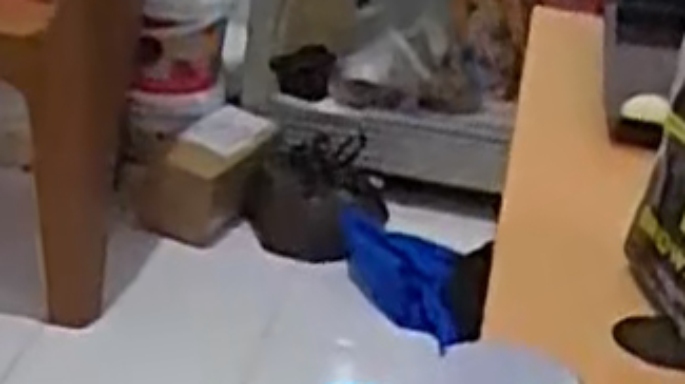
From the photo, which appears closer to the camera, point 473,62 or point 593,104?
point 593,104

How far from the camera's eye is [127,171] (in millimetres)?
2482

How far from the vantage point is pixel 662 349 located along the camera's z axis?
0.690 meters

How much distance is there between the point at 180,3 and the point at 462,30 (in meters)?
0.469

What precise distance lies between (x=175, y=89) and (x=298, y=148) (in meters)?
0.244

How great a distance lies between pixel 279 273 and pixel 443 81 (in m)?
0.428

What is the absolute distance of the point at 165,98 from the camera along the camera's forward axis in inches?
90.62

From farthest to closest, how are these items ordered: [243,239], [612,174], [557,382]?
1. [243,239]
2. [612,174]
3. [557,382]

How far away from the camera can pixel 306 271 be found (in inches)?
88.09

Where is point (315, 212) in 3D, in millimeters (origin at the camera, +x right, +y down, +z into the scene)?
(-43, 31, 2263)

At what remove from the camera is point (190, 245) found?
2.204 meters

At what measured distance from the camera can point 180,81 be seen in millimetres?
2363

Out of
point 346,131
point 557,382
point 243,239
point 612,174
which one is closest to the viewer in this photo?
point 557,382

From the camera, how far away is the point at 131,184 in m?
2.507

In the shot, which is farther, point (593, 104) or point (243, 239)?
point (243, 239)

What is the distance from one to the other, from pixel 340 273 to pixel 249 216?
21.7cm

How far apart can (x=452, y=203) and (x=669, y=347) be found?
1856 millimetres

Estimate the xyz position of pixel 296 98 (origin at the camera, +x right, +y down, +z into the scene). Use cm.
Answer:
(-7.8, -15.8, 242.7)

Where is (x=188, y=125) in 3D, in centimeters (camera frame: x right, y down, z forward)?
(-25.1, -10.8, 234.7)

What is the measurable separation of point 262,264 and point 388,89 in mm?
378

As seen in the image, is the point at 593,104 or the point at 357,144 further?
the point at 357,144

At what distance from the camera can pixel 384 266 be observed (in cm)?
218.7

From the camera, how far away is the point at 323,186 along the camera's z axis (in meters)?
2.507
